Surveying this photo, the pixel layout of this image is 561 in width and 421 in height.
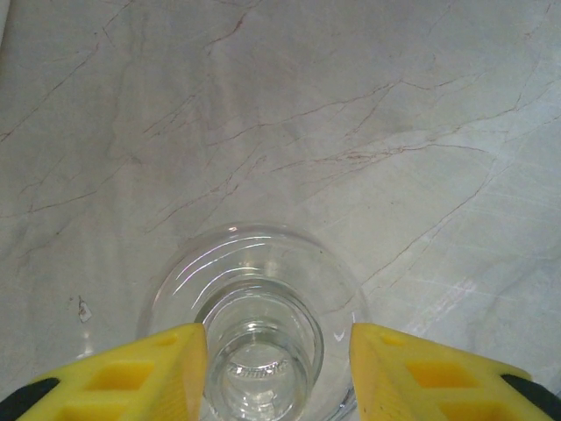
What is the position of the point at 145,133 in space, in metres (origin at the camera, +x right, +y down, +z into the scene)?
(-0.063, -0.038, 0.167)

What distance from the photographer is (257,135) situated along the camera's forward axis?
0.557 feet

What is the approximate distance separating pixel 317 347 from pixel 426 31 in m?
0.172

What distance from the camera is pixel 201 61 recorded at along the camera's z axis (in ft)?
0.570

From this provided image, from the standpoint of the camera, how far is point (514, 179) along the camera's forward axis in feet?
0.570

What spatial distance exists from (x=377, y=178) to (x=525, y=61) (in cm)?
10.7

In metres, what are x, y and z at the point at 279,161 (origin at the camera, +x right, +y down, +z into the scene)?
(0.002, -0.024, 0.169)

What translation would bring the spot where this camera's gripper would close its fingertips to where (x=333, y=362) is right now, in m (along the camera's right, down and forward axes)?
(0.025, 0.032, 0.059)

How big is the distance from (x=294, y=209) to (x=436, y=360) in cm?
10.4

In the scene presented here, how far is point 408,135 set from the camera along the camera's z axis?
174mm

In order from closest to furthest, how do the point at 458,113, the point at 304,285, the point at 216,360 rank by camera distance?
the point at 216,360 → the point at 304,285 → the point at 458,113

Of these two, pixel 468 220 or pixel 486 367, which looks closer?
pixel 486 367

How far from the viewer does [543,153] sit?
0.580ft

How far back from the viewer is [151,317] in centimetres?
15.5

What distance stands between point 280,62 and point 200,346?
14.4 centimetres

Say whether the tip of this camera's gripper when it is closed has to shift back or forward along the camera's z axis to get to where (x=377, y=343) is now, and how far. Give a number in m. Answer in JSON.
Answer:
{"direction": "back", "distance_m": 0.017}

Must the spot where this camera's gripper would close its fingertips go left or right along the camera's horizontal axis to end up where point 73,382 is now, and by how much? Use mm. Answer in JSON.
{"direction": "left", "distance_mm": 37}

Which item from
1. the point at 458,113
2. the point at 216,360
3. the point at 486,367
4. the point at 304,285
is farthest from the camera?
the point at 458,113

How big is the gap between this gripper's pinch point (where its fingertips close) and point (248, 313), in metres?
0.052

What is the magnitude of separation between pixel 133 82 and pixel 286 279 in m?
0.122

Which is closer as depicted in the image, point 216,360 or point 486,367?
point 486,367

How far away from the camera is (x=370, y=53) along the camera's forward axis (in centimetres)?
18.0

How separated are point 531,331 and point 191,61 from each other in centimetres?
21.3

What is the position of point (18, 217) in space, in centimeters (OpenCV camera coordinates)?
(-11.9, 0.3, 15.8)

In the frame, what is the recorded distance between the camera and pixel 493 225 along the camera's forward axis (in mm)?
170

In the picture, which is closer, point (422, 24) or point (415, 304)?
point (415, 304)

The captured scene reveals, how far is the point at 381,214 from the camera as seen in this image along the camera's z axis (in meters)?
0.168
